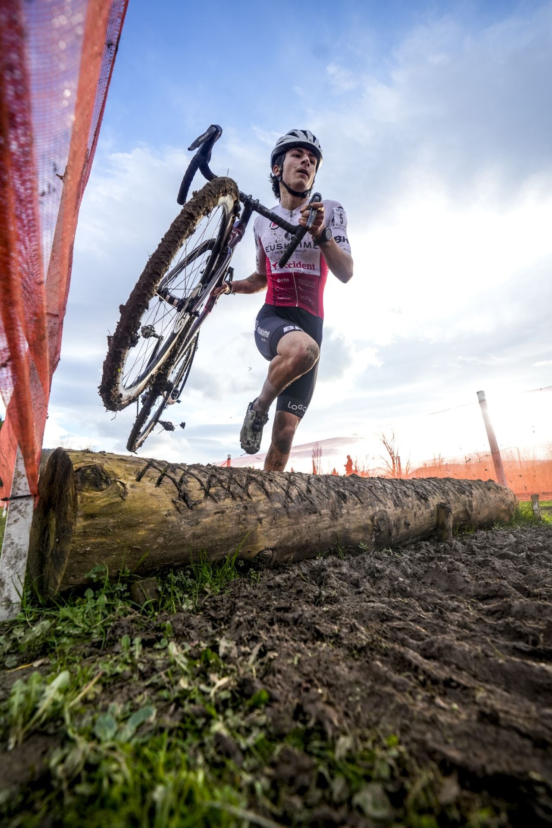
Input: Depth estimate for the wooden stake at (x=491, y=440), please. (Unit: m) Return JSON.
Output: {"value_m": 4.46}
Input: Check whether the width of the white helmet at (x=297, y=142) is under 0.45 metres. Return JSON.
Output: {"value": true}
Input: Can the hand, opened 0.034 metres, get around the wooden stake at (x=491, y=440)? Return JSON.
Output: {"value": false}
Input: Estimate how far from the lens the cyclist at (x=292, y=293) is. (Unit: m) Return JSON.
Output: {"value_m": 2.15}
